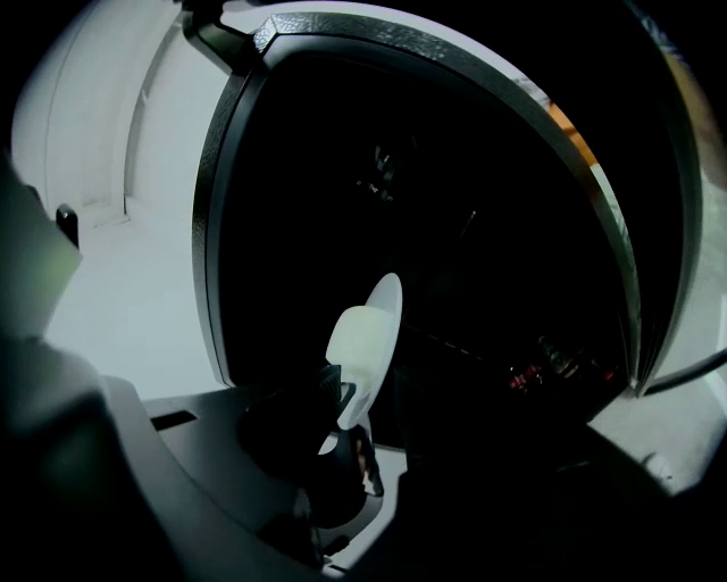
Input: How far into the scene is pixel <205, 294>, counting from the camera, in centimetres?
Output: 9.9cm, roughly.
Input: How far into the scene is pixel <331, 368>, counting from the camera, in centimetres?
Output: 9.4cm, roughly.
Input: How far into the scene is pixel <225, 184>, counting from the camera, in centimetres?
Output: 6.7cm, roughly.
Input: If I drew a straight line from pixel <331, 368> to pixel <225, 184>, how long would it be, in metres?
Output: Roughly 0.117m in a straight line.
